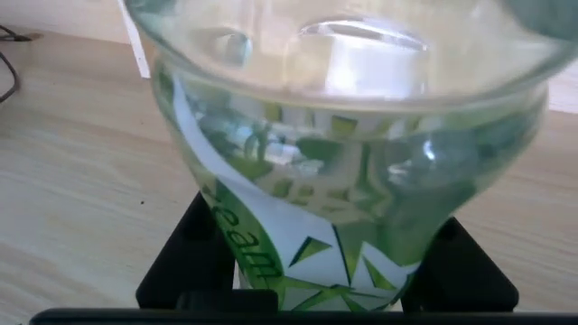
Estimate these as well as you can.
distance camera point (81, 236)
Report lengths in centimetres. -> 22.2 centimetres
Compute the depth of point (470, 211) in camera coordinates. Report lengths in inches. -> 9.7 inches
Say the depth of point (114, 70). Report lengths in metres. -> 0.454 metres
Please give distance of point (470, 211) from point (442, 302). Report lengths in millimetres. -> 217 millimetres
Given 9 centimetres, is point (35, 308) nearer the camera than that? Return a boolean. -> false
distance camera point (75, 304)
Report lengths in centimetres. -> 18.2 centimetres
